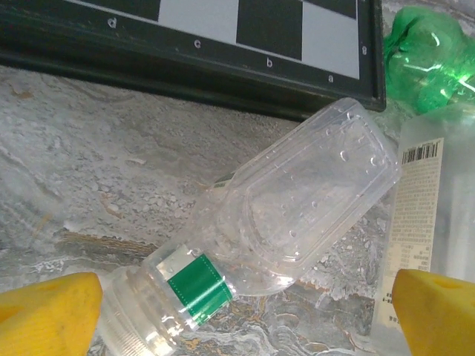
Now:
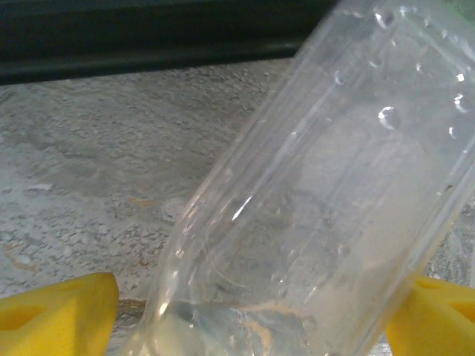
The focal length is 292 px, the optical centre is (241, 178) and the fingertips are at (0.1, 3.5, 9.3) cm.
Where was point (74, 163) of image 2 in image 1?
[163, 151]
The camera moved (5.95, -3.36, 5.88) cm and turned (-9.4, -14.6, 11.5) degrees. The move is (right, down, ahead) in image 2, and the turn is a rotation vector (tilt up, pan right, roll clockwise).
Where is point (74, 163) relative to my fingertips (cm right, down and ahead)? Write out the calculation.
Same point in image 1: (163, 151)
Lens distortion: small
Corrected for the turn = (163, 151) rotated by (9.4, 14.6, -11.5) degrees = (229, 112)
Shift in x = 229 - 74 = 155 px
Pixels from centre = 229 - 241 = -12 px
Depth = (focal length * move right - pixels from centre * move ahead) / shift = (292 * 5.95 - (-12) * 5.88) / 155 = (1737.4 - (-70.56)) / 155 = 1807.96 / 155 = 11.7 cm
Right of the camera = (x - centre x) * depth / focal length = (74 - 241) * 11.7 / 292 = -6.7 cm
Down from the camera = (y - centre y) * depth / focal length = (163 - 178) * 11.7 / 292 = -0.6 cm
Offset = (right, down, depth) - fingertips = (-6.7, -0.6, 11.7) - (0.1, 3.5, 9.3) = (-6.8, -4.1, 2.4) cm
Would closing now pinch that exact spot? no
